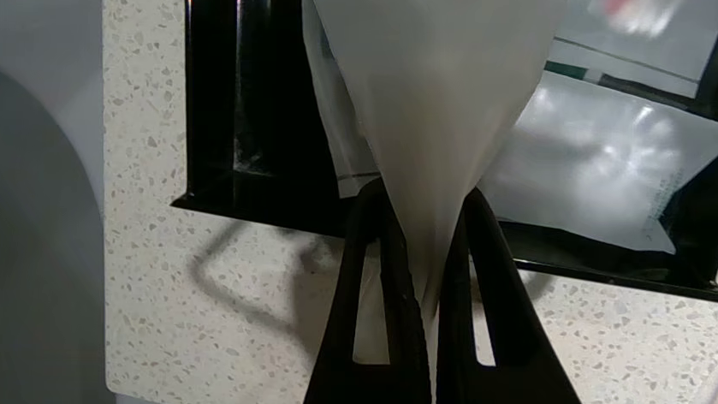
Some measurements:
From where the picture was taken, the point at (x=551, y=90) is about 19.9 centimetres away.
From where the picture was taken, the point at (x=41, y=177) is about 93.4 centimetres away.
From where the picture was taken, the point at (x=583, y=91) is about 19.7 centimetres away.
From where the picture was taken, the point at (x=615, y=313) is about 25.0 centimetres away.
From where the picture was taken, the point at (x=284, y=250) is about 27.4 centimetres away.
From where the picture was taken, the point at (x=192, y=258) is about 28.5 centimetres away.
